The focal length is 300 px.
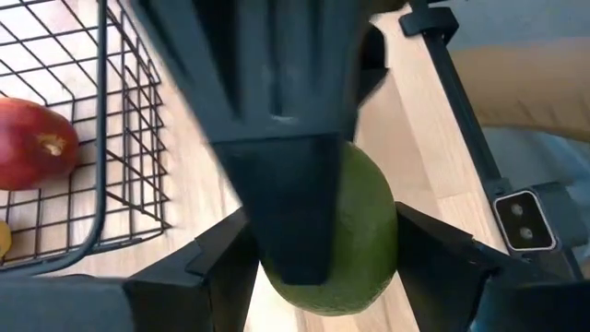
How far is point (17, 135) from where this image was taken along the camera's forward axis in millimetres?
233

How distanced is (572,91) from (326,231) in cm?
66.5

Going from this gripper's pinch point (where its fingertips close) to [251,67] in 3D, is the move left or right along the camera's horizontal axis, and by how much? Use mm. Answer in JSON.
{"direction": "left", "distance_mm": 19}

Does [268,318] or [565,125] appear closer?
[268,318]

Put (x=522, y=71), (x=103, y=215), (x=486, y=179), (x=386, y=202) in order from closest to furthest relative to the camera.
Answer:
(x=386, y=202) → (x=103, y=215) → (x=486, y=179) → (x=522, y=71)

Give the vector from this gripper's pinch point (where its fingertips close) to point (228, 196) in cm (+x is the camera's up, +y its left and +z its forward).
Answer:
(-0.6, 7.3, 16.3)

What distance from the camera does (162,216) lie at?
26.9 centimetres

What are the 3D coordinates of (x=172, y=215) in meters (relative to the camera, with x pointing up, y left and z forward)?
(-0.042, 0.113, 0.269)

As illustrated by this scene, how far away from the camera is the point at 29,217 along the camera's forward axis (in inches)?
10.79

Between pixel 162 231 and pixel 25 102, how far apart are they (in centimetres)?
15.4

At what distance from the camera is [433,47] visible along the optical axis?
316mm

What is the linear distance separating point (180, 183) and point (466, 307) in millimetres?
260

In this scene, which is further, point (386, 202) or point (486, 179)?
point (486, 179)

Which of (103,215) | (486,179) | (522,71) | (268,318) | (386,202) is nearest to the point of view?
(386,202)

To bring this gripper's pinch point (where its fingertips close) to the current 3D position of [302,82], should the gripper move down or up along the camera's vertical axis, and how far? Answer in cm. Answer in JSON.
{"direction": "up", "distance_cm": 3.5}

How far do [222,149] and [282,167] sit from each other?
0.013 m

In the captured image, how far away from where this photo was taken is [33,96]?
1.052ft

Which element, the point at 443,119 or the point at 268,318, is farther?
the point at 443,119

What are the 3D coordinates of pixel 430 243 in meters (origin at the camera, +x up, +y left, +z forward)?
(-0.019, -0.035, 0.078)

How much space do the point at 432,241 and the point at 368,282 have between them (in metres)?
0.021

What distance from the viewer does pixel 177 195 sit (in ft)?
0.901

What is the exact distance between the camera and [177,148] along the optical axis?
0.290 m

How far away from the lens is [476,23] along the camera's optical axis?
1073 mm

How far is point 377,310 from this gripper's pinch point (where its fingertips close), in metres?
0.166

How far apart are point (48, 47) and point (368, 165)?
16.51 inches

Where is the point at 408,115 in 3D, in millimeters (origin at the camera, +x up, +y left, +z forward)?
(52, -109, 291)

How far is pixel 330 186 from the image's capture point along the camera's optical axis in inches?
2.50
